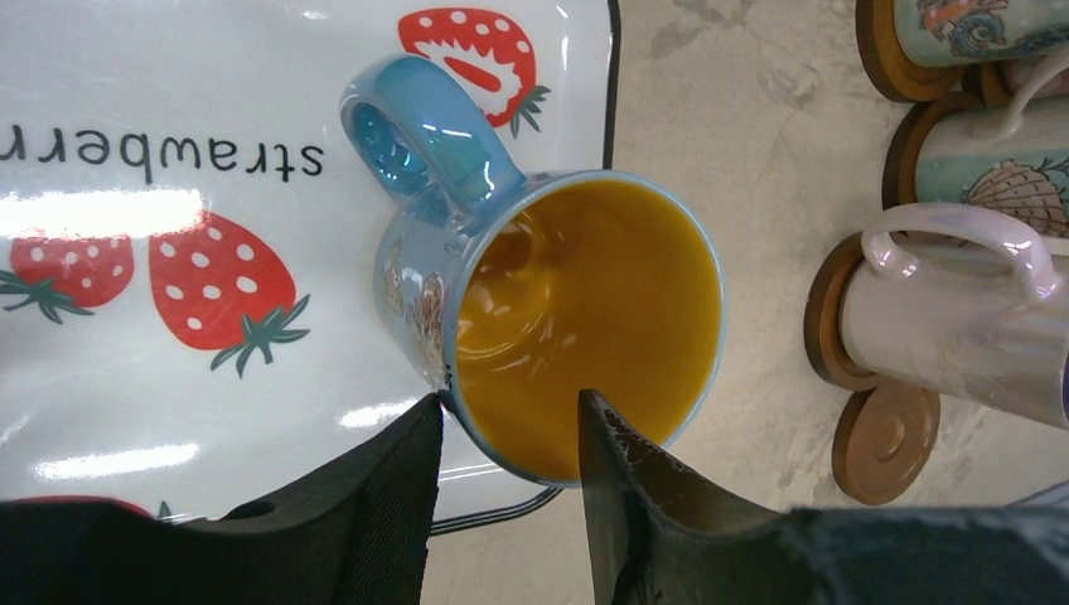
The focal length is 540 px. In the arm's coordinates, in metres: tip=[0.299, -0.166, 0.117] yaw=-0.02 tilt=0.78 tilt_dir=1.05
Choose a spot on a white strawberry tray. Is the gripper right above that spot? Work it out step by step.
White strawberry tray: at (206, 368)
Spot straight below the gripper: (423, 327)
Error right in the picture ≈ -0.084 m
Error up in the picture ≈ -0.009 m
Picture right, in the arm's axes = (cos(yaw), sin(yaw)) = (cos(-0.02), sin(-0.02)) = (1.000, -0.020)
Picture up, in the arm's axes = (-sin(yaw), cos(yaw)) = (0.020, 1.000)
Move = error right × picture right + error up × picture up = -0.084 × (1.000, -0.020) + (-0.009) × (0.020, 1.000) = (-0.084, -0.007) m
New position = tip + move = (0.299, -0.166) + (-0.084, -0.007) = (0.215, -0.173) m
Length of the move = √((-0.084)² + (-0.007)²) = 0.084 m
Lined up (within 0.02 m)? 0.084 ≥ 0.02, so no
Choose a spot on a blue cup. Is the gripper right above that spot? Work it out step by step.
Blue cup: at (429, 145)
Spot straight below the gripper: (423, 327)
Error right in the picture ≈ -0.022 m
Error up in the picture ≈ 0.066 m
Picture right, in the arm's axes = (cos(yaw), sin(yaw)) = (cos(-0.02), sin(-0.02)) = (1.000, -0.020)
Picture up, in the arm's axes = (-sin(yaw), cos(yaw)) = (0.020, 1.000)
Move = error right × picture right + error up × picture up = -0.022 × (1.000, -0.020) + 0.066 × (0.020, 1.000) = (-0.021, 0.066) m
New position = tip + move = (0.299, -0.166) + (-0.021, 0.066) = (0.278, -0.100) m
Length of the move = √((-0.021)² + 0.066²) = 0.069 m
Lined up (within 0.02 m)? 0.069 ≥ 0.02, so no
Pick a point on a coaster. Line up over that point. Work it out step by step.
Coaster: at (889, 421)
Spot straight below the gripper: (423, 327)
Error right in the picture ≈ 0.344 m
Error up in the picture ≈ -0.098 m
Picture right, in the arm's axes = (cos(yaw), sin(yaw)) = (cos(-0.02), sin(-0.02)) = (1.000, -0.020)
Picture up, in the arm's axes = (-sin(yaw), cos(yaw)) = (0.020, 1.000)
Move = error right × picture right + error up × picture up = 0.344 × (1.000, -0.020) + (-0.098) × (0.020, 1.000) = (0.342, -0.105) m
New position = tip + move = (0.299, -0.166) + (0.342, -0.105) = (0.641, -0.271) m
Length of the move = √(0.342² + (-0.105)²) = 0.358 m
Lined up before moving (within 0.02 m)? 0.358 ≥ 0.02, so no
